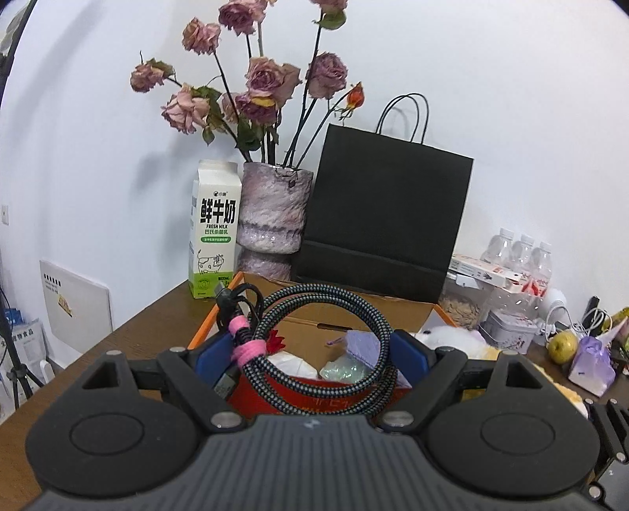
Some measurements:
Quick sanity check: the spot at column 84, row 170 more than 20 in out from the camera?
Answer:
yes
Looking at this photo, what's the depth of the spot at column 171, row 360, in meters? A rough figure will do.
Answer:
The depth is 0.09 m.
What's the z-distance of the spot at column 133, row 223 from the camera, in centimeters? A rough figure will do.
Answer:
Looks like 65 cm.
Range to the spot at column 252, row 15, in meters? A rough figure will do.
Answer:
The depth is 0.28 m.
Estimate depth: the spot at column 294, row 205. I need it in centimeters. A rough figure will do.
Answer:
Close to 48 cm.
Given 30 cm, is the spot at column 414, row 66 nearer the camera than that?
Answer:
no
